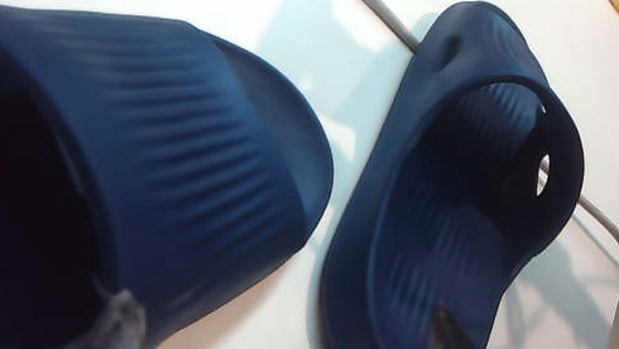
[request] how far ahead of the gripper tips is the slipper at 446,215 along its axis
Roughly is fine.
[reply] about 17cm
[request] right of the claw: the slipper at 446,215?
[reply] yes
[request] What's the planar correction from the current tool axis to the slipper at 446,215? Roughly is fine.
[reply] 6cm right / 12cm down
